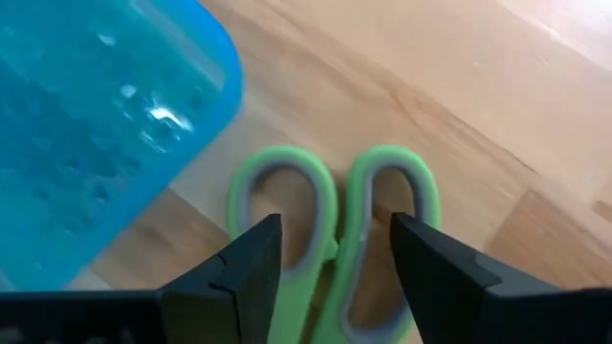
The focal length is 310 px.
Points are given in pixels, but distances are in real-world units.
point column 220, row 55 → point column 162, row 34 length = 1 inch
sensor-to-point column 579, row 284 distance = 4 inches
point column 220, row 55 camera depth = 5 inches
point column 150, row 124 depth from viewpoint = 5 inches
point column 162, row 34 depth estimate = 5 inches
